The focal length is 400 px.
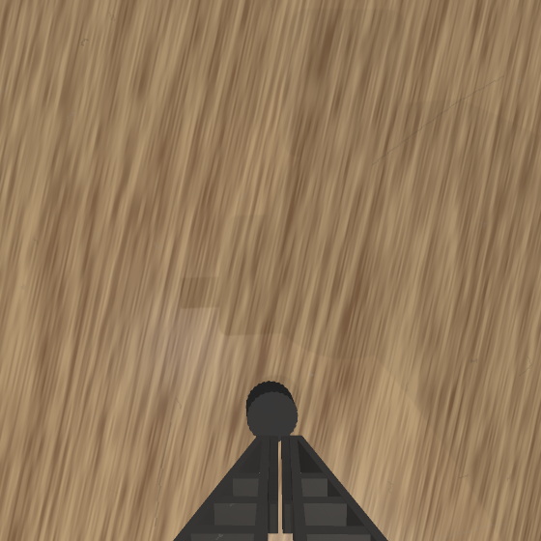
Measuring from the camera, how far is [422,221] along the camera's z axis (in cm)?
21.1

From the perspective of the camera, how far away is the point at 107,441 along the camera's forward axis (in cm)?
20.0

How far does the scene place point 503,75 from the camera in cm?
21.3

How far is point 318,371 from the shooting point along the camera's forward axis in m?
0.208

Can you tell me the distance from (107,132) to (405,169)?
0.498ft

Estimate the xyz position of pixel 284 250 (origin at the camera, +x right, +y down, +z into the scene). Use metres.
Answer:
(0.007, -0.010, 0.206)

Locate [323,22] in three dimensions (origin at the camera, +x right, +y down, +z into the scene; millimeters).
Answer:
(27, -126, 205)

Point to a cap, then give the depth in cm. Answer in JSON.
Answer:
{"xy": [270, 410], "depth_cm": 18.9}

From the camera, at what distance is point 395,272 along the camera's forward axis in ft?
0.691

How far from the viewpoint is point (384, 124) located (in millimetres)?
209

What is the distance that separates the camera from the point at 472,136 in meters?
0.213

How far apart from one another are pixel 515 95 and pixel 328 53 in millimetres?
103

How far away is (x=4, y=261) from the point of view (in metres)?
0.195

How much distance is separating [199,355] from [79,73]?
0.150m

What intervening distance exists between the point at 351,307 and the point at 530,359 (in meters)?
0.104
